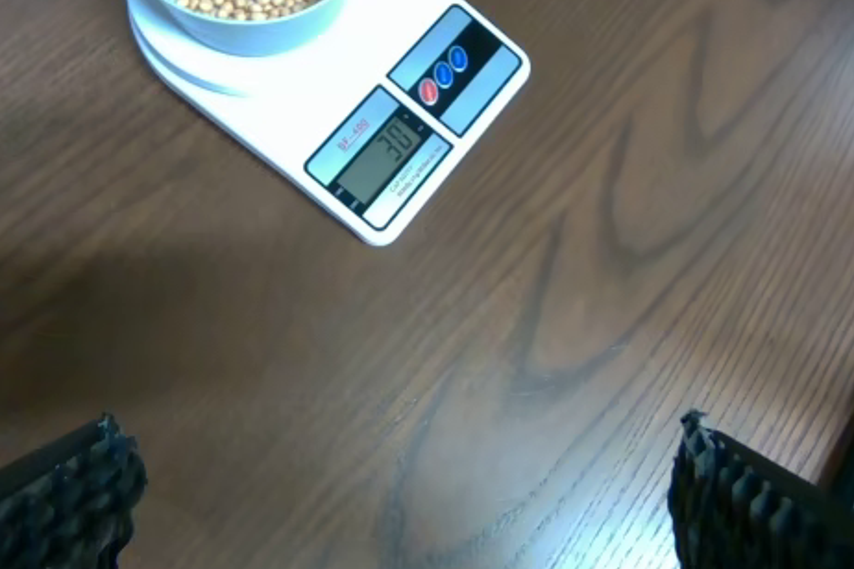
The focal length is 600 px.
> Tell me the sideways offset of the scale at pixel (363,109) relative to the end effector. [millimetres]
left: 27 mm
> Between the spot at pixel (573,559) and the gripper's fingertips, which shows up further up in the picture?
the gripper's fingertips
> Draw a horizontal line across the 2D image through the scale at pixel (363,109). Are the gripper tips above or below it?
below
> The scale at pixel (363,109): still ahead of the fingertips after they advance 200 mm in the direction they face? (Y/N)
Y
